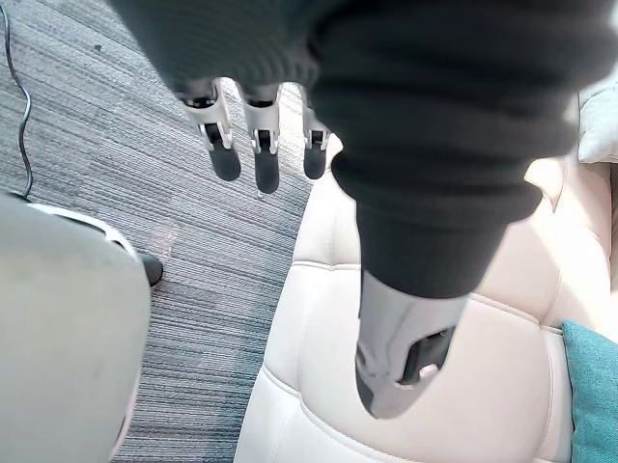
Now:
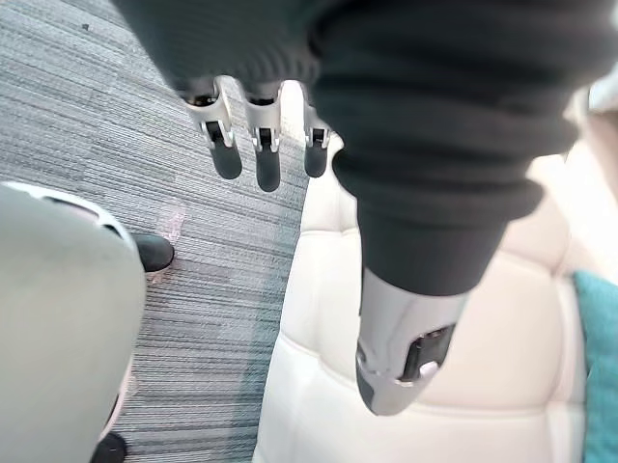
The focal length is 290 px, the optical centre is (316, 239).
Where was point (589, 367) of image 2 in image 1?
[575, 424]
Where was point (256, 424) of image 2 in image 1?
[230, 461]
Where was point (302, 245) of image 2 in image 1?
[294, 274]
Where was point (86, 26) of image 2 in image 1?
[98, 47]
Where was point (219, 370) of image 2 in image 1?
[196, 401]
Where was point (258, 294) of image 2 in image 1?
[244, 322]
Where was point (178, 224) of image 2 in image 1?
[169, 245]
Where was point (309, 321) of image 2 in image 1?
[294, 355]
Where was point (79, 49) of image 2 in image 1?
[89, 68]
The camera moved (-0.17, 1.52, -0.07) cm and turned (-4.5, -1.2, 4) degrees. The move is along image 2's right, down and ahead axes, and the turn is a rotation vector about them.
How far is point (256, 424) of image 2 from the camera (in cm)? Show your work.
In image 1: (230, 461)
Lens distortion: small
Corrected for the turn = (230, 461) rotated by (4.5, 1.2, -4) degrees = (255, 431)
Parallax in y = 431 - 424 = 7 px, too small to triangulate
Depth by eye: about 58.2 cm
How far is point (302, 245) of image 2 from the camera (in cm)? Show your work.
In image 1: (294, 274)
Lens distortion: small
Corrected for the turn = (294, 274) rotated by (4.5, 1.2, -4) degrees = (302, 252)
Parallax in y = 252 - 245 = 7 px, too small to triangulate
Depth by eye: about 61.2 cm
